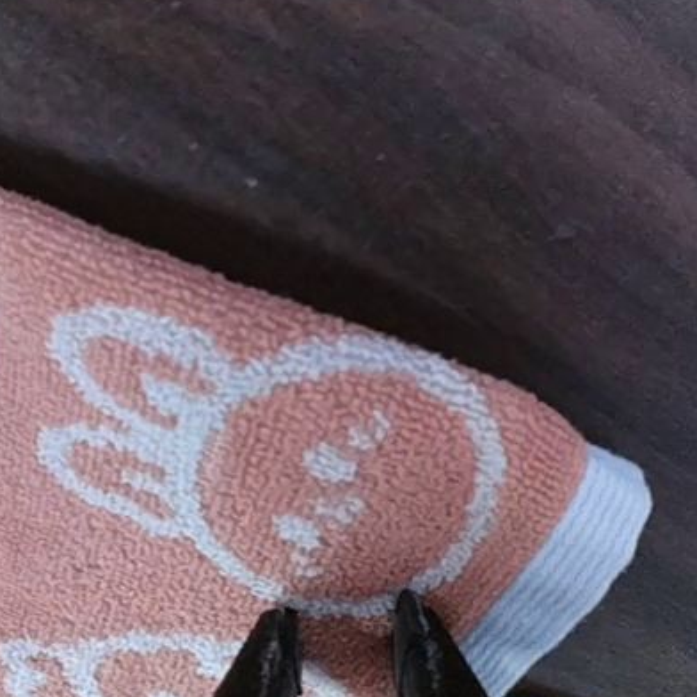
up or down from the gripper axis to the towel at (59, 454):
Up.
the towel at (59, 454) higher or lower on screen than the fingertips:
Higher.
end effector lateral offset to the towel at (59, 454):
0.04 m left.
